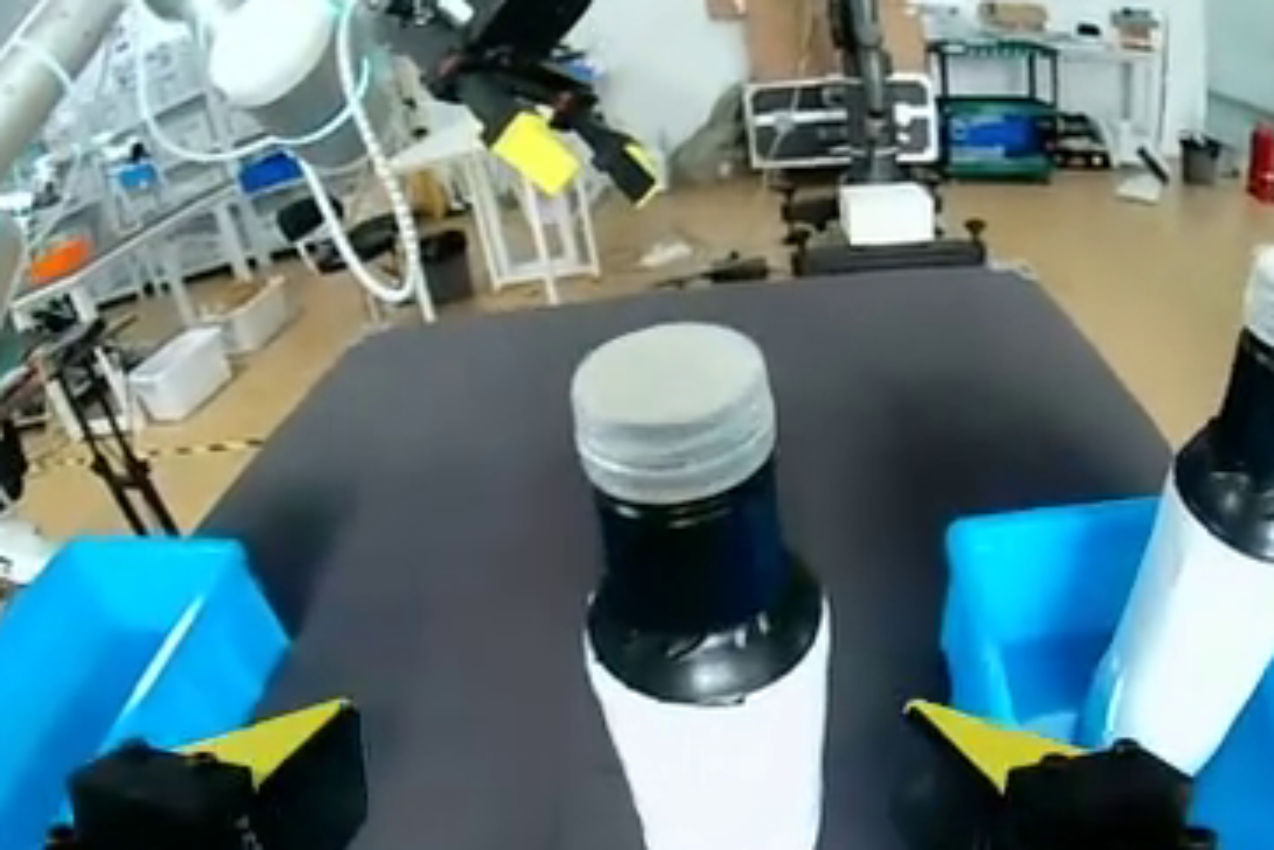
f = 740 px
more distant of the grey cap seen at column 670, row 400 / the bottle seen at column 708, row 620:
The bottle
